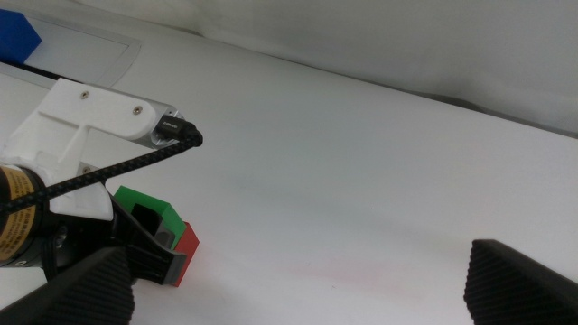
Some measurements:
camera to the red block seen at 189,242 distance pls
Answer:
405 millimeters
